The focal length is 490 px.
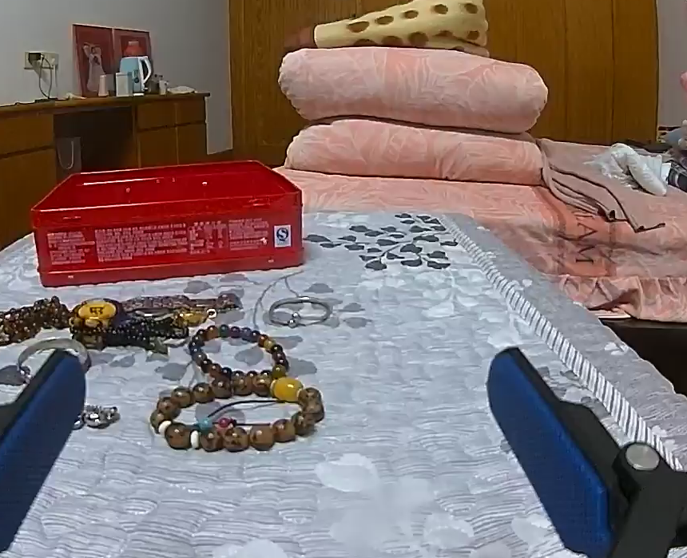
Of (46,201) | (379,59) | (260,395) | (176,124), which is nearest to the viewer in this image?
(260,395)

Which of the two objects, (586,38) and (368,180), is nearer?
(368,180)

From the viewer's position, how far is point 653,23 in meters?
2.701

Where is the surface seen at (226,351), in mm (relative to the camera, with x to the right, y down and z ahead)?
(-73, 47, 303)

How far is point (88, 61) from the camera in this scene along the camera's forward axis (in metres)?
2.329

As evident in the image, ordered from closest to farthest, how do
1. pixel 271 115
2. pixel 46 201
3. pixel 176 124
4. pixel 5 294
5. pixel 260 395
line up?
1. pixel 260 395
2. pixel 5 294
3. pixel 46 201
4. pixel 176 124
5. pixel 271 115

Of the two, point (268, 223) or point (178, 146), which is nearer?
point (268, 223)

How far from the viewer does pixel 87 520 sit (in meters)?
0.158

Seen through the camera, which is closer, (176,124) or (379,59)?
(379,59)

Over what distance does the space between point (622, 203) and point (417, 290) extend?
71.9 centimetres

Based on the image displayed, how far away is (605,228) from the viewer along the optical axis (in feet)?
2.811

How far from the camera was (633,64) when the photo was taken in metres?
2.854

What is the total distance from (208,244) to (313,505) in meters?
0.278

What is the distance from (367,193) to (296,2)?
3.366 m

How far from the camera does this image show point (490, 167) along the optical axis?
3.534 ft

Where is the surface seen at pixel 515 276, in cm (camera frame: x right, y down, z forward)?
(15.5, 0.1, 42.3)

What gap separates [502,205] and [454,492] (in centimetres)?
84.9

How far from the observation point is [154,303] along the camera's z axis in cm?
34.3

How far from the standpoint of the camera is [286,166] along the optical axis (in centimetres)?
120.9

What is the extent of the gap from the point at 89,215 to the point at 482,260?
359 mm

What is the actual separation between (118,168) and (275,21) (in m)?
2.231

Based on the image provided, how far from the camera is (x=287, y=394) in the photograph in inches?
9.98

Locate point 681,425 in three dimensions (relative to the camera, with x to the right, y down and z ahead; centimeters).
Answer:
(18.2, 8.4, 20.9)
